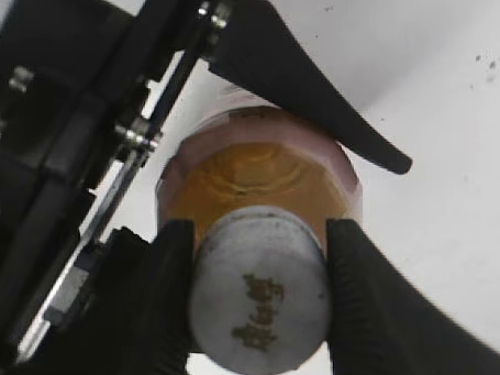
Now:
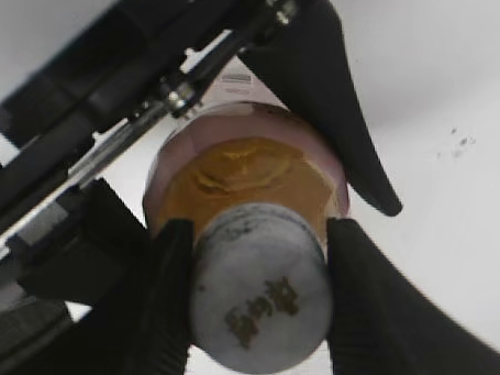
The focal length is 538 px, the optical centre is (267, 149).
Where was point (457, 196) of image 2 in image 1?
out of view
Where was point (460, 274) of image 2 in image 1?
out of view
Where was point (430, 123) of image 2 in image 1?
[452, 57]
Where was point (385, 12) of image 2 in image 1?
out of view
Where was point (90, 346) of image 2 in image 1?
on the gripper
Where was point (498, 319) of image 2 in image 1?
out of view
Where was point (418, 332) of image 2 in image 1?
on the gripper
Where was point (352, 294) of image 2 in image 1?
on the gripper
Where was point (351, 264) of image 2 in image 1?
on the gripper
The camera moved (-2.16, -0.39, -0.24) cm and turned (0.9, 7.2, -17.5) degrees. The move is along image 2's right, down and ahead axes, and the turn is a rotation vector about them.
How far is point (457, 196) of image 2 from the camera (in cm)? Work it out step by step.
In image 1: out of view, so can't triangulate
Estimated depth ≈ 34.2 cm
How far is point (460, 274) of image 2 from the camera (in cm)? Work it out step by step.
In image 1: out of view, so can't triangulate
Estimated depth ≈ 35.2 cm
